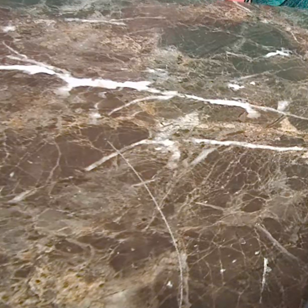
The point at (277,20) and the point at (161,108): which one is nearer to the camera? the point at (161,108)
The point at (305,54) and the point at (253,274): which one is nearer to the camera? the point at (253,274)
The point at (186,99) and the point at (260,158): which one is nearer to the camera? the point at (260,158)
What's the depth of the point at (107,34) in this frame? about 331 millimeters
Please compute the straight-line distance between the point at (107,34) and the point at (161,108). about 98 millimeters
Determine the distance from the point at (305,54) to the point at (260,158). about 148 millimeters
